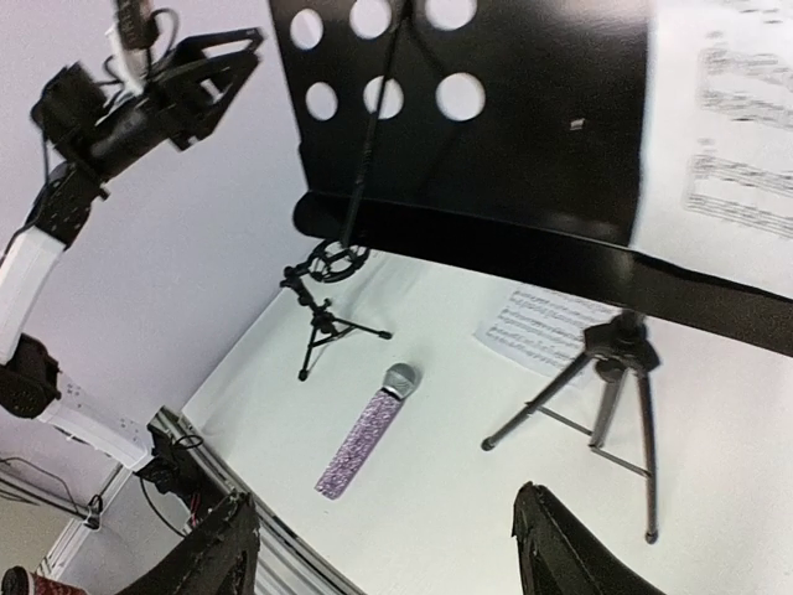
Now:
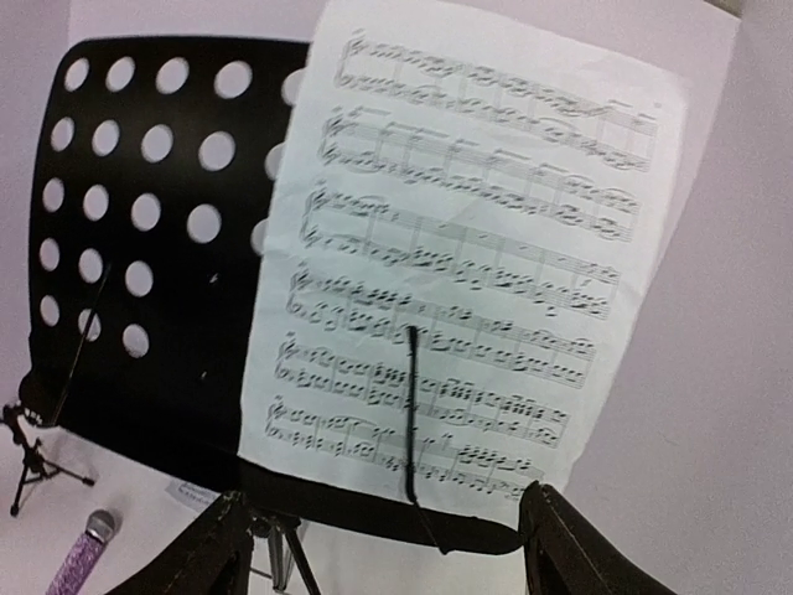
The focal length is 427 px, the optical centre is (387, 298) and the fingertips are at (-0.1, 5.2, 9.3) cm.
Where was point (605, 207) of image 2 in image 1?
out of view
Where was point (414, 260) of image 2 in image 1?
out of view
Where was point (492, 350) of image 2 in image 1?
out of view
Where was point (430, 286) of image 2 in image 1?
out of view
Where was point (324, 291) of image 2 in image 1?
out of view
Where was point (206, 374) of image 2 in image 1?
[579, 123]
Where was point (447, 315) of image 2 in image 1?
out of view
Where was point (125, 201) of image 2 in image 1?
out of view
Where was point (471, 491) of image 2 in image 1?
out of view
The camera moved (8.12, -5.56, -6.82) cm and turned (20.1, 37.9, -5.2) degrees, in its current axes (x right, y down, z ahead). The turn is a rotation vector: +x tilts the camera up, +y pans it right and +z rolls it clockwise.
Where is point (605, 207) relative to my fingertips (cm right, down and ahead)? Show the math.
In image 1: out of view, so can't triangulate
Depth ~ 20.6 cm
Right of the camera ~ 11.7 cm
Down from the camera ~ -4.9 cm
From the fingertips = (right, down, depth) - fingertips = (11.7, -4.9, 20.6) - (-0.1, 5.2, 9.3) = (11.8, -10.1, 11.3) cm
Would closing now pinch that exact spot? no
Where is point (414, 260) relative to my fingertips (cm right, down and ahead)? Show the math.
In image 1: out of view, so can't triangulate
Depth ~ 22.2 cm
Right of the camera = (x - centre x) * depth / focal length = (414 - 387) * 22.2 / 427 = 1.4 cm
Down from the camera = (y - centre y) * depth / focal length = (260 - 298) * 22.2 / 427 = -2.0 cm
From the fingertips = (right, down, depth) - fingertips = (1.4, -2.0, 22.2) - (-0.1, 5.2, 9.3) = (1.5, -7.2, 12.9) cm
Would closing now pinch that exact spot? no
